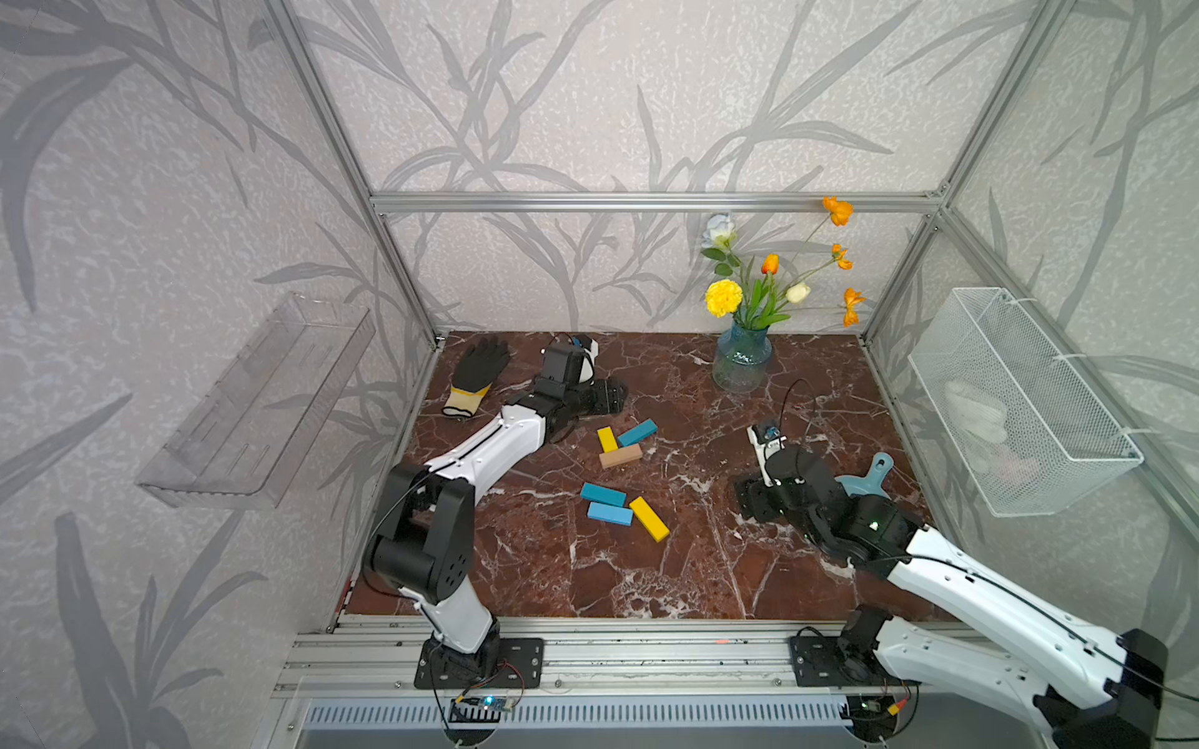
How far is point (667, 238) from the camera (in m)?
1.059
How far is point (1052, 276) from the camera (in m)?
0.747
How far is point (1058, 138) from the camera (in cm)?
73.3
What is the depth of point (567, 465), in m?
0.990
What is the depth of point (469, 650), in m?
0.622
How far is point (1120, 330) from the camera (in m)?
0.641
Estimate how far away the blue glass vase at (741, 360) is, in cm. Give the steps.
True size ≈ 11.2 cm
Edge pixels: (716, 354), (766, 365)
Apparent size = √((766 - 716)² + (365 - 354)²) = 51 px
Focal length ≈ 460 px
Distance = focal length × true size / apparent size = 460 × 11.2 / 51 = 101.0 cm
